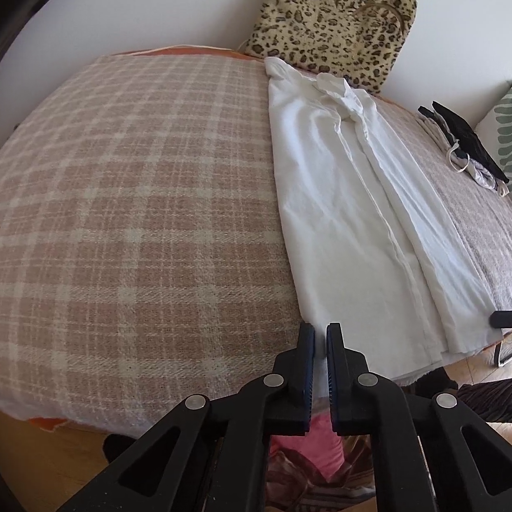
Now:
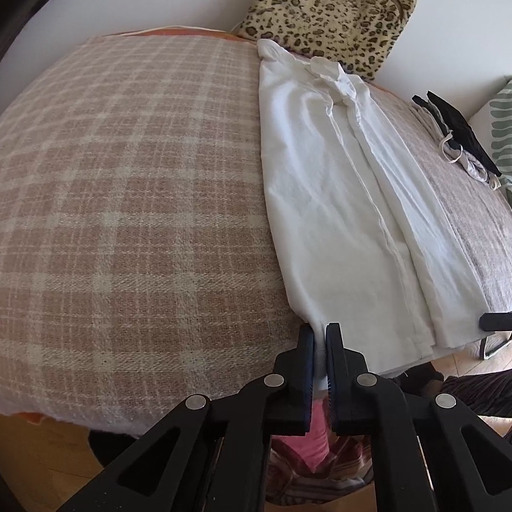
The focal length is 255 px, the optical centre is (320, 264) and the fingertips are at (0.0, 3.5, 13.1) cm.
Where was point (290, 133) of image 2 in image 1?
[301, 151]
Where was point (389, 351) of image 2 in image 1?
[400, 358]
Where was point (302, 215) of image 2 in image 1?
[315, 230]
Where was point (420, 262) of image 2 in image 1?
[430, 272]
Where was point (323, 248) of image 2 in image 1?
[335, 262]
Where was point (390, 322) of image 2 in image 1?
[400, 330]
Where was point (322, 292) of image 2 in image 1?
[334, 302]
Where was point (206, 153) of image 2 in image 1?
[222, 173]
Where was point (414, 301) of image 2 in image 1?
[423, 308]
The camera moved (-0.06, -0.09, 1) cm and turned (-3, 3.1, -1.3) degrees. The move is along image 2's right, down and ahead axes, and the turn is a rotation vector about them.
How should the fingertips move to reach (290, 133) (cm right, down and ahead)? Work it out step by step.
In image 1: (301, 151)
Lens distortion: too large to triangulate
Estimated depth ~ 20.9 cm
Right of the camera ~ -2.7 cm
Down from the camera ~ -11.9 cm
From the fingertips = (right, down, depth) - fingertips = (-2.7, -11.9, 20.9) - (0.0, 3.5, 13.1) = (-2.7, -15.4, 7.8) cm
Between the fingers? no
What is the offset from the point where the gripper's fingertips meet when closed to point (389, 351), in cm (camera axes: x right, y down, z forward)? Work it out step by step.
In image 1: (400, 358)
Lens distortion: too large to triangulate
Estimated depth ~ 14.1 cm
Right of the camera ~ 4.1 cm
Down from the camera ~ 5.1 cm
From the fingertips = (right, down, depth) - fingertips = (4.1, 5.1, 14.1) - (0.0, 3.5, 13.1) = (4.1, 1.6, 1.0) cm
Between the fingers? no
